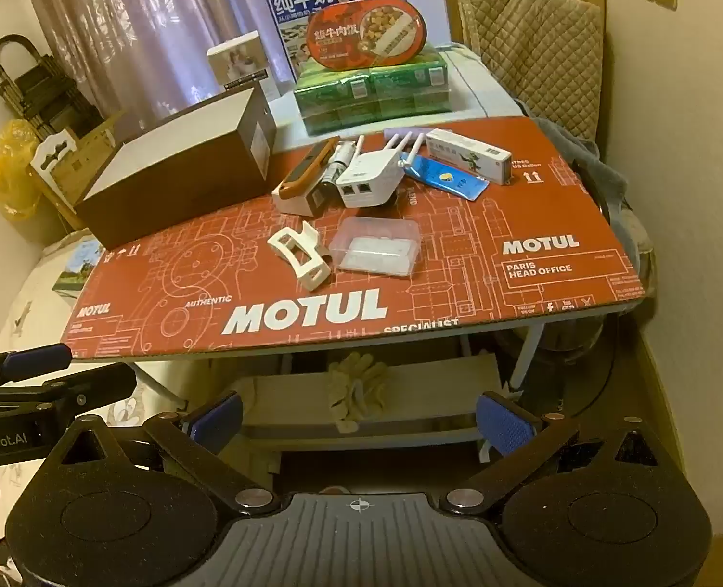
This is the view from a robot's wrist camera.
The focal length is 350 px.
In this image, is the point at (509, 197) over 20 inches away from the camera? nope
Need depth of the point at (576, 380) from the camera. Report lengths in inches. 37.6 inches
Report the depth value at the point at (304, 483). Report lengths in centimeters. 91.6 centimeters
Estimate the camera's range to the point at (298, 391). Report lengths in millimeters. 743 millimeters
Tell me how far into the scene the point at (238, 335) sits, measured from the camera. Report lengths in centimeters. 36.4 centimeters
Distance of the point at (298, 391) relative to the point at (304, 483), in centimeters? 37.3 centimeters
